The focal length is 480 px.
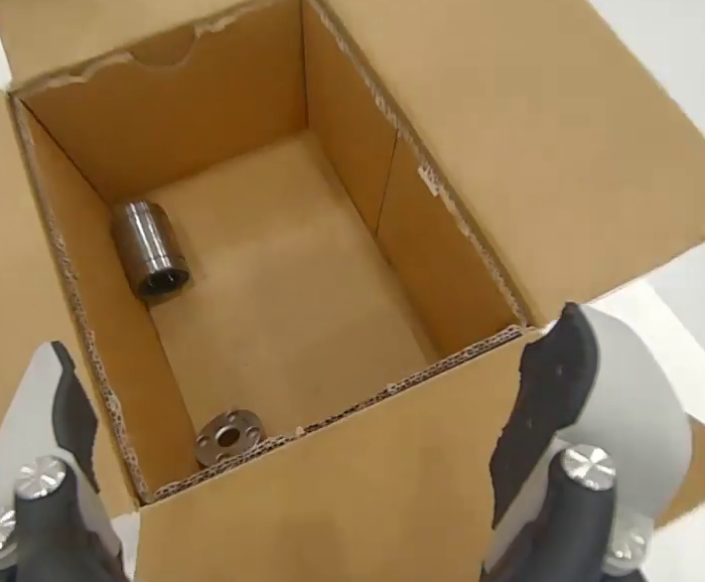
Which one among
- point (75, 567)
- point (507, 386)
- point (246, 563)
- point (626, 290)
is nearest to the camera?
point (75, 567)

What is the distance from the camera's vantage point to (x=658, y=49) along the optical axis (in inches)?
59.95

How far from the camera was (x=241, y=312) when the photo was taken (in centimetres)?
42.2

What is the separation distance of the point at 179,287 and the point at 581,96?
0.34m

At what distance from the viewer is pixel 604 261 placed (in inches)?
10.01

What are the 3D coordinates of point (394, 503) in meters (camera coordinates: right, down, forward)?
(0.017, 0.091, 0.198)

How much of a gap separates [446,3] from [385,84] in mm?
68

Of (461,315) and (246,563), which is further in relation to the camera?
(461,315)

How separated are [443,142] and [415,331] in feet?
0.57

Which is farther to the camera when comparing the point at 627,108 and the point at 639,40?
the point at 639,40

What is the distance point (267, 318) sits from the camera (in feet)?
1.38

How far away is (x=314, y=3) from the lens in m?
0.35

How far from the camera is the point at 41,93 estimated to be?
12.88 inches

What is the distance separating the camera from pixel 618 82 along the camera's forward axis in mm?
276

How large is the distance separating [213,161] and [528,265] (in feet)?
1.09

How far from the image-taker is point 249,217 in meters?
0.46

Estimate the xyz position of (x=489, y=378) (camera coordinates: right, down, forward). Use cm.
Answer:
(6.7, 4.5, 24.1)
